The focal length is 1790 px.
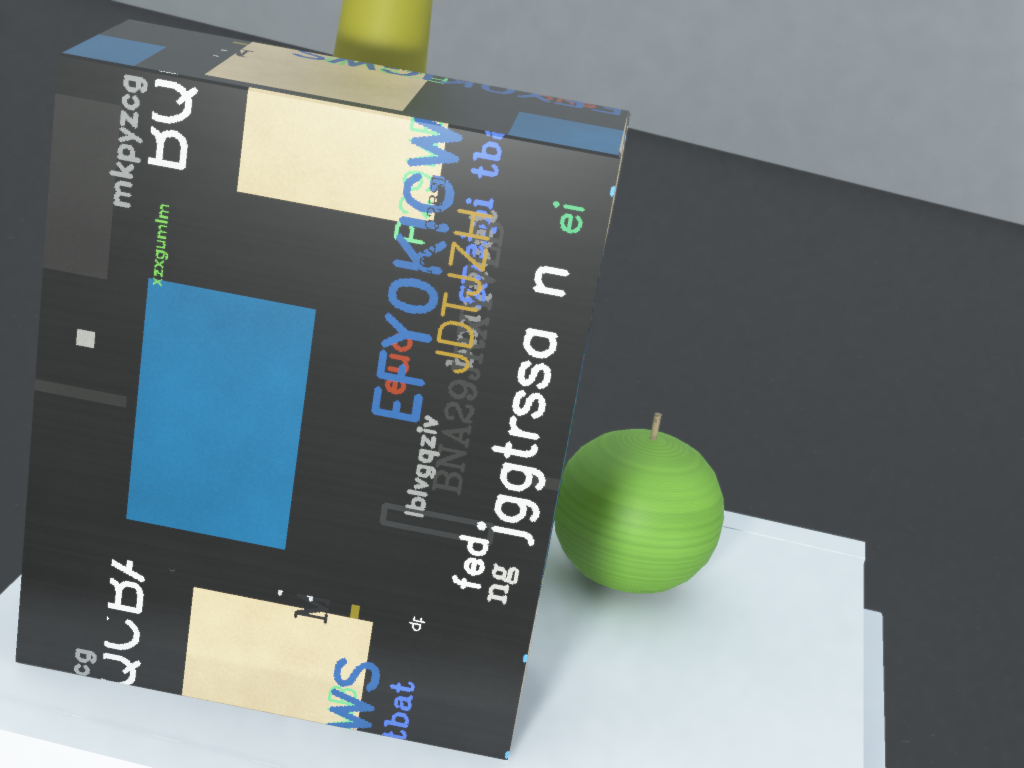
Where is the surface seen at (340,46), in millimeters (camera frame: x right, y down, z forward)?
(-56, -111, 590)

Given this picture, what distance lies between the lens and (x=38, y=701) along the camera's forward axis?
21.41 inches

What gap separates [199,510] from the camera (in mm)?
536

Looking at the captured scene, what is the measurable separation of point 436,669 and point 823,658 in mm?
172

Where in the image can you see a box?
(306, 379)

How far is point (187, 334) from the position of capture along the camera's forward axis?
1.695ft

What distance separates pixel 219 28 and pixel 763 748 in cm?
414.7

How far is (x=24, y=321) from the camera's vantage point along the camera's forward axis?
245.2cm

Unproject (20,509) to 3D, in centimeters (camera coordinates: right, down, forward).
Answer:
(-53.2, 13.6, 193.9)

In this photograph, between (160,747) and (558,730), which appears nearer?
(160,747)

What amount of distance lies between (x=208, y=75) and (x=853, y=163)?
366.9cm

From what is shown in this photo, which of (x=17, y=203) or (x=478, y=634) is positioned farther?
(x=17, y=203)

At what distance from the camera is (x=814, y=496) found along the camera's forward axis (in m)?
2.327

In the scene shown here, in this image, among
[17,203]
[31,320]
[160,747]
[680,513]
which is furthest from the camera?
[17,203]

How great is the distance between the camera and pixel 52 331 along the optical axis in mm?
521

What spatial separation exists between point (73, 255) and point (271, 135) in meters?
0.069

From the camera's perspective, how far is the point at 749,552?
2.376 ft

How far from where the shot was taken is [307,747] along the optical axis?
0.544 m
